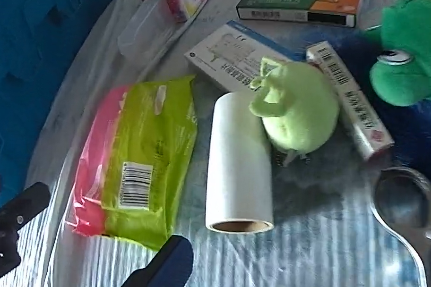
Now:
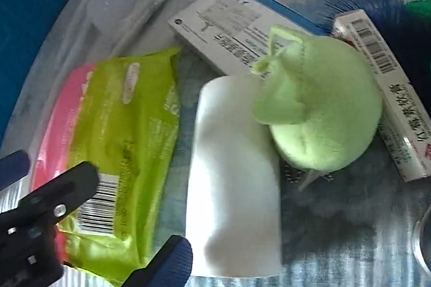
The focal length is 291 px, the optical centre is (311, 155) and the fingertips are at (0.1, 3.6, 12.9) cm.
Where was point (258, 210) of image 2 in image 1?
[257, 188]
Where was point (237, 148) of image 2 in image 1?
[241, 145]
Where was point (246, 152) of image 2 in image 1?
[248, 147]
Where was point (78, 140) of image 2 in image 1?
[119, 141]
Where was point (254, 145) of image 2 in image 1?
[253, 141]
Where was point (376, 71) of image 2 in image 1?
[335, 83]
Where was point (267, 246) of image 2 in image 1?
[263, 213]
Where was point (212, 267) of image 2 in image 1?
[223, 232]
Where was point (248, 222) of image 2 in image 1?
[250, 196]
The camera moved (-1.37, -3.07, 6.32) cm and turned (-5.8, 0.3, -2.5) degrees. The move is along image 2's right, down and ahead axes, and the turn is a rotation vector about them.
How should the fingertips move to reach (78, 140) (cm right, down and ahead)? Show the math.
In image 1: (119, 141)
Lens distortion: too large to triangulate
Estimated depth ~ 14.1 cm
Right of the camera ~ -14.8 cm
Down from the camera ~ -0.9 cm
From the fingertips = (right, down, depth) - fingertips = (-14.8, -0.9, 14.1) - (0.1, 3.6, 12.9) = (-14.9, -4.5, 1.2) cm
If I closed now, would that point be between the fingertips? no
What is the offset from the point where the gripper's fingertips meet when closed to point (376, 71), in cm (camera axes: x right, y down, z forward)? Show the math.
In image 1: (335, 83)
Lens distortion: small
With the camera's turn undone = (335, 83) rotated by (5.8, -0.3, 2.5) degrees = (338, 52)
Parallax in x = 338 - 376 = -38 px
Pixels from centre = 338 - 311 = 27 px
Depth = (focal length * move right - pixels from centre * move ahead) / parallax = (291 * (-1.37) - 27 * 6.32) / (-38) = (-398.67 - 170.64) / (-38) = -569.31 / (-38) = 15.0 cm
Right of the camera ~ 3.5 cm
Down from the camera ~ -4.5 cm
From the fingertips = (right, down, depth) - fingertips = (3.5, -4.5, 15.0) - (0.1, 3.6, 12.9) = (3.4, -8.1, 2.1) cm
If I closed now, would that point be between the fingertips? no
